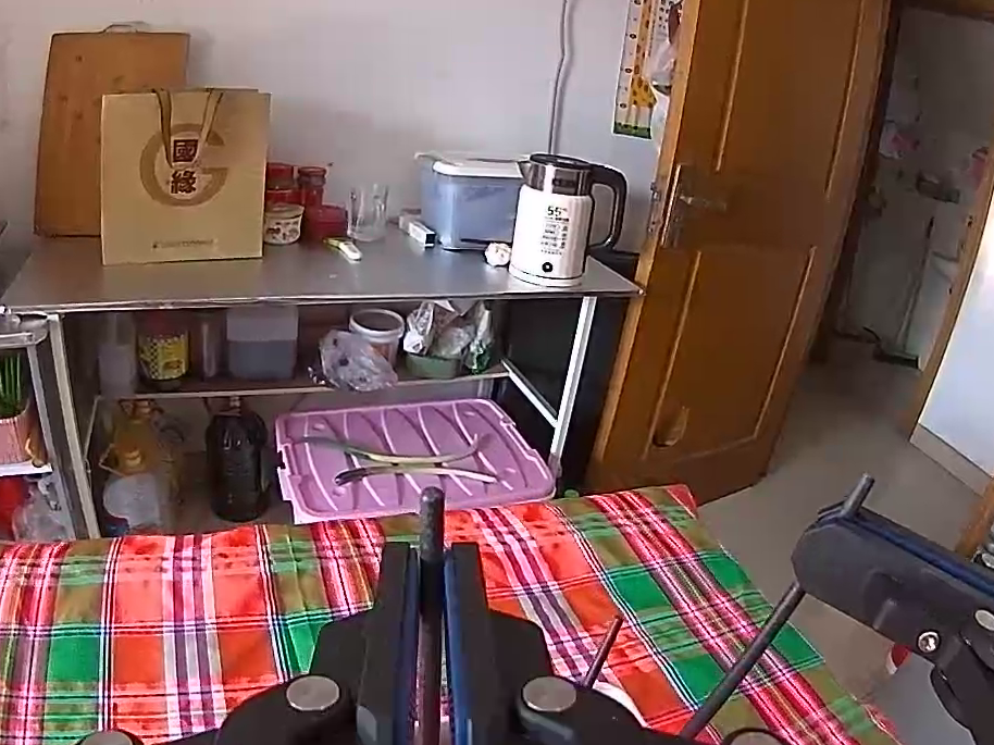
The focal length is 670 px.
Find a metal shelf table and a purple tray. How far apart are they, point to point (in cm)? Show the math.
Metal shelf table: pixel (314, 277), depth: about 117.3 cm
Purple tray: pixel (352, 497), depth: about 125.3 cm
Gap across the image: about 40.9 cm
Depth gap = 125.3 - 117.3 = 8.0 cm
Distance = sqrt(gap across the image^2 + depth gap^2) = sqrt(40.9^2 + 8.0^2) = 41.7 cm
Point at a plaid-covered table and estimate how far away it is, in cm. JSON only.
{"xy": [95, 672], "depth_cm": 41.8}
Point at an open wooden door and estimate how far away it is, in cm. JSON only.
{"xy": [749, 148], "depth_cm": 130.3}
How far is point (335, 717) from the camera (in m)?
0.08
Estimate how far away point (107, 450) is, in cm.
133.4
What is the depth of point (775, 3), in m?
1.15
